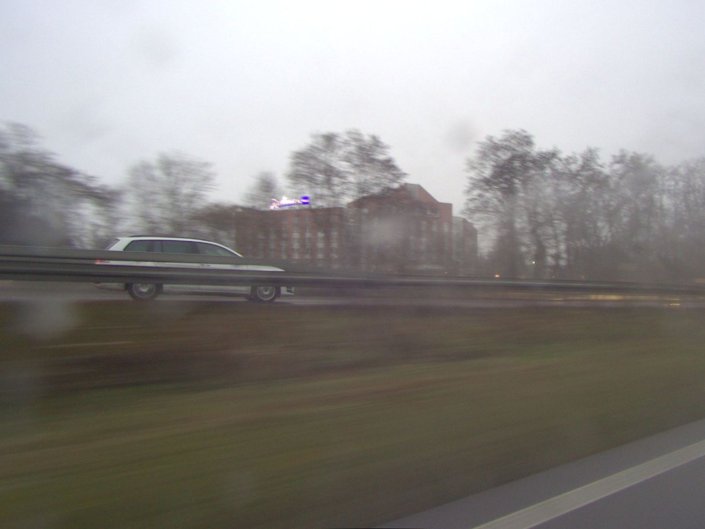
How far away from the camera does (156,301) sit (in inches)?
296

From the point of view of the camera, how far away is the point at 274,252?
8.41m

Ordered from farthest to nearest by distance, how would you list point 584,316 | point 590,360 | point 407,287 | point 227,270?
1. point 584,316
2. point 407,287
3. point 227,270
4. point 590,360

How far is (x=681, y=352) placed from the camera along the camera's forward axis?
25.4 feet

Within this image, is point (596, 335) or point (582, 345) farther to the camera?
point (596, 335)

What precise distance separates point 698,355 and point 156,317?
9368mm

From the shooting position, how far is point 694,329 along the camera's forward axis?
11618mm

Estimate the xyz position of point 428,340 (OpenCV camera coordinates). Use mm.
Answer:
(1488, 1413, 8316)

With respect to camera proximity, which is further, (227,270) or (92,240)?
(227,270)

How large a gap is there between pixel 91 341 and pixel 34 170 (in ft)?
119

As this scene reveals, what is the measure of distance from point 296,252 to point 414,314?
2.81m

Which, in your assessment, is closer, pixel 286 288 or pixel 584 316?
pixel 286 288

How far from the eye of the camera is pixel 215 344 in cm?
687

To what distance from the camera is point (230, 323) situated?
24.2 feet

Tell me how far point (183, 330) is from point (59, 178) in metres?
36.5

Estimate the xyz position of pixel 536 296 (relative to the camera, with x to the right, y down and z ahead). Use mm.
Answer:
(4850, 795, 11163)

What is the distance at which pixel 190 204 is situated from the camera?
41022 millimetres

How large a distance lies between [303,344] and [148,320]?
2464 mm

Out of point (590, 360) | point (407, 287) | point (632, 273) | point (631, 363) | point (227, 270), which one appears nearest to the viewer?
point (631, 363)

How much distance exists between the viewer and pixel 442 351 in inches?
314

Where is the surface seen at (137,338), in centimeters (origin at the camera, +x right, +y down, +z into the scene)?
(-313, 104, 654)

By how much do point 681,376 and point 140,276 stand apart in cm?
888

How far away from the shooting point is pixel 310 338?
24.1 ft
